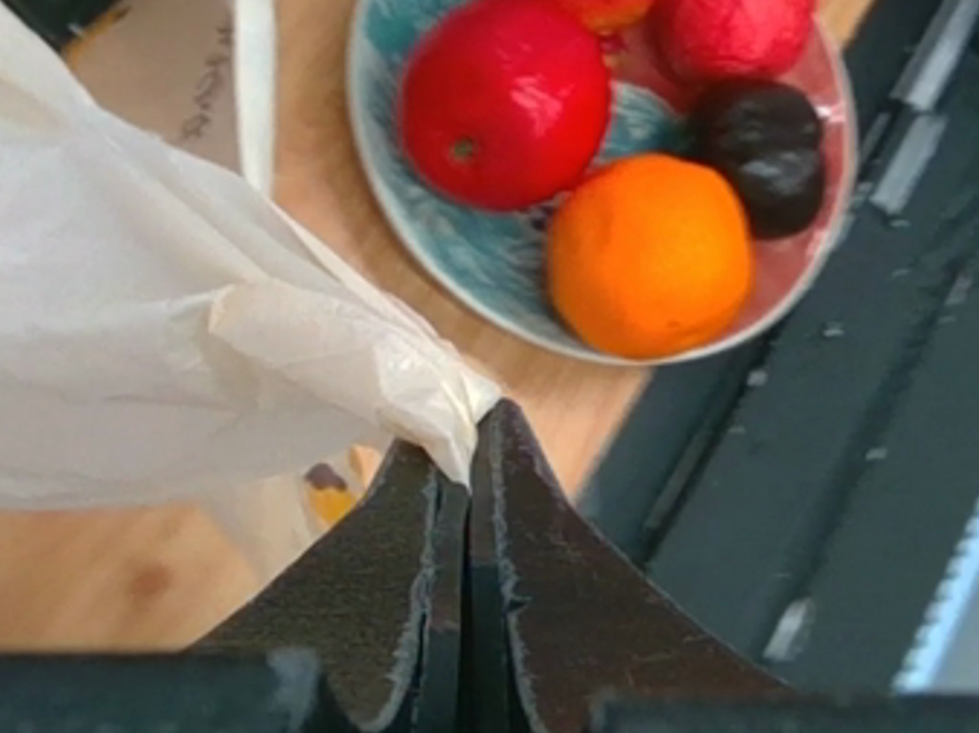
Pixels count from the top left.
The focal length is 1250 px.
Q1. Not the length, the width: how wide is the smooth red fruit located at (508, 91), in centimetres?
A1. Roughly 7.1 centimetres.

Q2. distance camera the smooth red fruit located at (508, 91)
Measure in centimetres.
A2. 42.9 centimetres or so.

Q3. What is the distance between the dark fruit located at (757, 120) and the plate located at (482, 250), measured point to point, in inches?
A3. 4.6 inches

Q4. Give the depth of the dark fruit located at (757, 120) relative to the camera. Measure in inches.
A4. 18.7 inches, roughly.

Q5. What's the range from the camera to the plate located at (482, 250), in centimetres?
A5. Its depth is about 47.9 centimetres.

